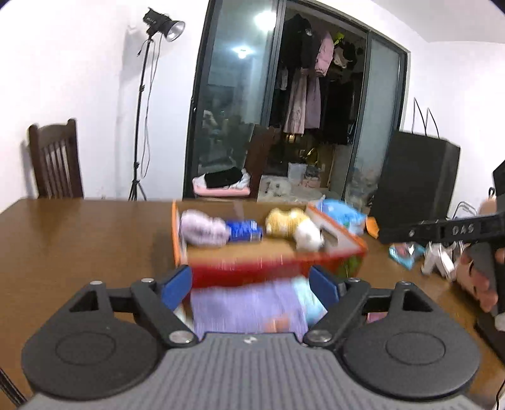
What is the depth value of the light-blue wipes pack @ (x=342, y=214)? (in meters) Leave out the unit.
0.579

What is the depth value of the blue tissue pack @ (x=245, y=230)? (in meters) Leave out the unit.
0.482

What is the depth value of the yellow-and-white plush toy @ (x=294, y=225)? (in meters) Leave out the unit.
0.504

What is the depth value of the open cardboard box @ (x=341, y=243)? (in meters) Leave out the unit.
0.448

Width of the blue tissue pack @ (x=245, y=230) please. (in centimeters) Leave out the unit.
6.7

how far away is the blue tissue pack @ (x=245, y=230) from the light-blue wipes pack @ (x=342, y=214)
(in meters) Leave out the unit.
0.269

